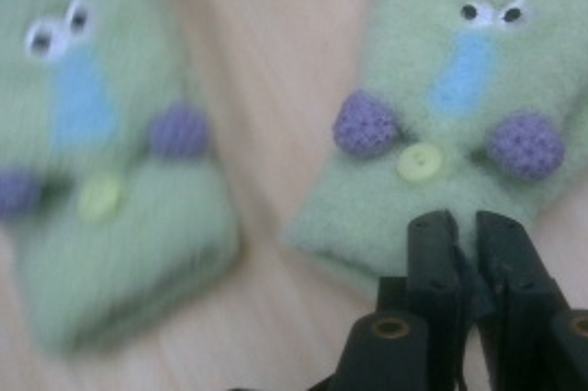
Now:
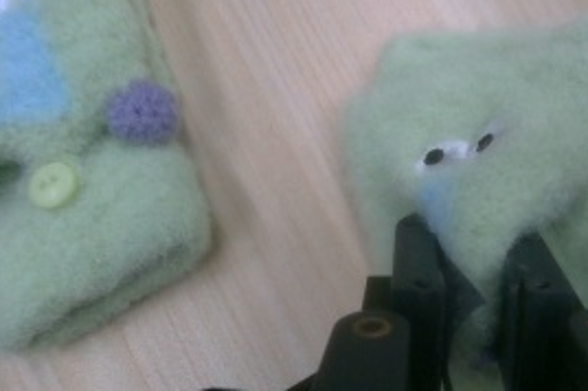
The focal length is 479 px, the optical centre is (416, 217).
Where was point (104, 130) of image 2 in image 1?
[145, 150]
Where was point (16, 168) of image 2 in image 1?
[68, 186]
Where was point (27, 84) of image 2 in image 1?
[81, 112]
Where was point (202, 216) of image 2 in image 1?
[231, 225]
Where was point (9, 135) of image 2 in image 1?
[64, 156]
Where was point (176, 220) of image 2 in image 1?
[208, 228]
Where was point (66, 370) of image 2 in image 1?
[104, 376]
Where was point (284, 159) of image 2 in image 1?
[305, 174]
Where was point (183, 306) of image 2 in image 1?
[212, 313]
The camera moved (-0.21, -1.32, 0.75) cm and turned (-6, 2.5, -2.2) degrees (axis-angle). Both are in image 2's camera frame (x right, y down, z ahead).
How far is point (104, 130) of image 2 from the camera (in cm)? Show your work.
In image 1: (145, 150)
Lens distortion: small
Corrected for the turn = (145, 150) rotated by (6, -2.5, 2.2) degrees = (114, 84)
Disparity in y = 84 - 130 = -46 px
Pixels from centre = 84 - 217 = -133 px
Depth = (focal length × move down - pixels from centre × move ahead) / disparity = (479 × (-1.32) - (-133) × 0.75) / (-46) = (-632.28 - (-99.75)) / (-46) = -532.53 / (-46) = 11.6 cm
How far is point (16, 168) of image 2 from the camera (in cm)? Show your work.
In image 1: (68, 186)
Lens distortion: small
Corrected for the turn = (68, 186) rotated by (6, -2.5, 2.2) degrees = (32, 119)
Disparity in y = 119 - 168 = -49 px
Pixels from centre = 119 - 217 = -98 px
Depth = (focal length × move down - pixels from centre × move ahead) / disparity = (479 × (-1.32) - (-98) × 0.75) / (-49) = (-632.28 - (-73.5)) / (-49) = -558.78 / (-49) = 11.4 cm
